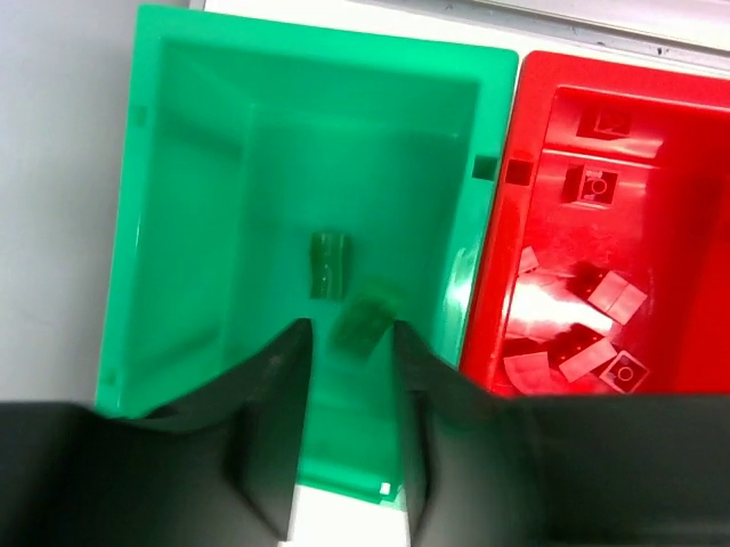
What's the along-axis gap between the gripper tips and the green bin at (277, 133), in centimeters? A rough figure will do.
11 centimeters
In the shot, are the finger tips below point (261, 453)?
No
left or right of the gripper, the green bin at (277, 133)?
Left
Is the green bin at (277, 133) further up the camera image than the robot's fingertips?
Yes
